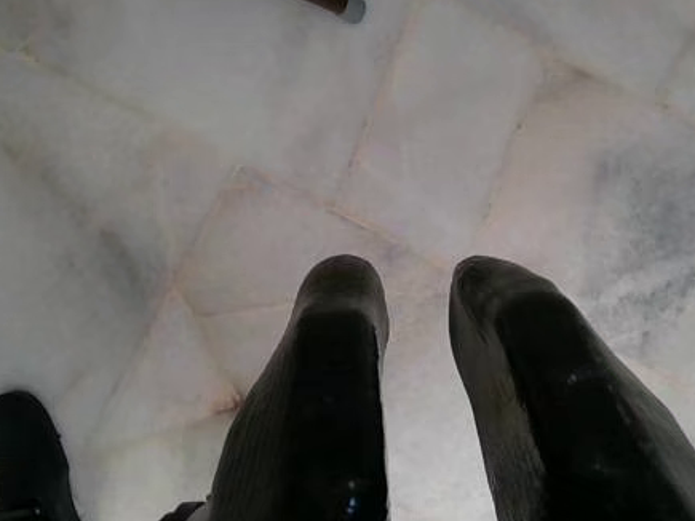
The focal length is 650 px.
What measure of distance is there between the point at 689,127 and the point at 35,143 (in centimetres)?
68.0

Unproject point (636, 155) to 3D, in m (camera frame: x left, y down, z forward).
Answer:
(-0.298, -0.107, 0.658)

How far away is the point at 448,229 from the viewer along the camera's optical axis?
25.78 inches

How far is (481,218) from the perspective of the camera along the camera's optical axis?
655 mm

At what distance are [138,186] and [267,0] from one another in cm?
23.9

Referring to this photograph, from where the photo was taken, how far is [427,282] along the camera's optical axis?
651mm

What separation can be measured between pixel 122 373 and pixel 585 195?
0.502m

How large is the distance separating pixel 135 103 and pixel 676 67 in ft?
1.866

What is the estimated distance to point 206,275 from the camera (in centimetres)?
65.6

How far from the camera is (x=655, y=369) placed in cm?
64.5

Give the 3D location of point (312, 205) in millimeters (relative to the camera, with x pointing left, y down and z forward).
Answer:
(36, -56, 659)

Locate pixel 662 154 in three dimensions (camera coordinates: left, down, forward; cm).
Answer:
(-32.5, -10.9, 65.8)

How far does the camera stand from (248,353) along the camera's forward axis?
2.130ft

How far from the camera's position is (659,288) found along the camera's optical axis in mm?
650

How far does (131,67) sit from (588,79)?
18.90 inches

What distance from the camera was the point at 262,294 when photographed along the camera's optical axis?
2.144 feet

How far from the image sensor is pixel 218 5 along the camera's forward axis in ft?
2.223

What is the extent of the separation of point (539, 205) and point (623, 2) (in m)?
0.239
